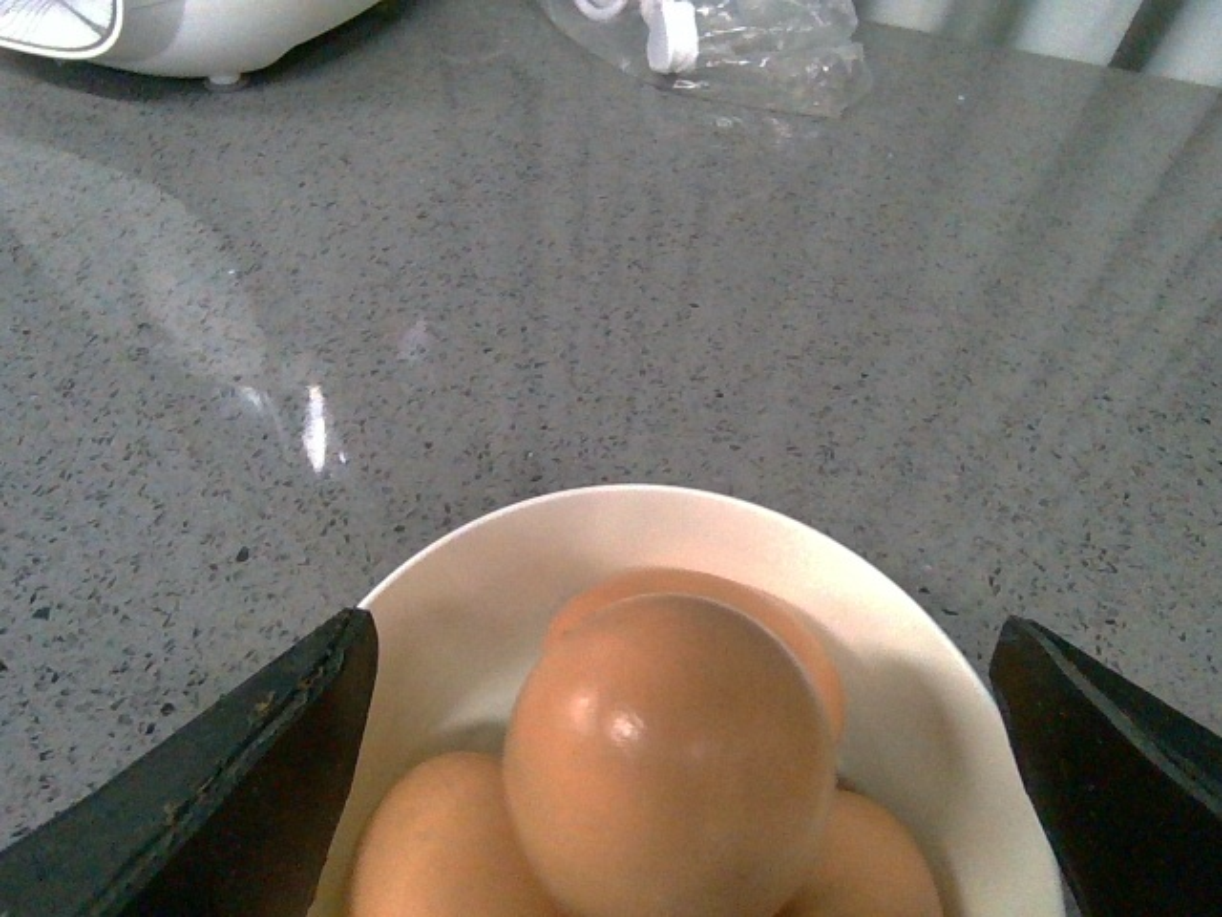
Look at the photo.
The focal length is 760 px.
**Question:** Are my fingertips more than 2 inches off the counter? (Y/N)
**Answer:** Y

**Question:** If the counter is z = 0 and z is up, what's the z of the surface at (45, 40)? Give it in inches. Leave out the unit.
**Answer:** 1.1

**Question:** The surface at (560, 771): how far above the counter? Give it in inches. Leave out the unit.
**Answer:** 2.8

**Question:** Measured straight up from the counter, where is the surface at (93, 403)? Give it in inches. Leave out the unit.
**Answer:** 0.0

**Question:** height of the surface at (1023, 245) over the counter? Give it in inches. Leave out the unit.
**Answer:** 0.0

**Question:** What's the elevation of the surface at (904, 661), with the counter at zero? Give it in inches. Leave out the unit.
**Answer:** 1.7

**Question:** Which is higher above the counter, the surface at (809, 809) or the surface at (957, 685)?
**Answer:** surface at (809, 809)

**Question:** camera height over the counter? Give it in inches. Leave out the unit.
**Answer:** 6.4

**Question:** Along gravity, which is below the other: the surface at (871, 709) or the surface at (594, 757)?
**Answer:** surface at (871, 709)

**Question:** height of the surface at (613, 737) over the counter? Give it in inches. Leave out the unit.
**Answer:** 3.1

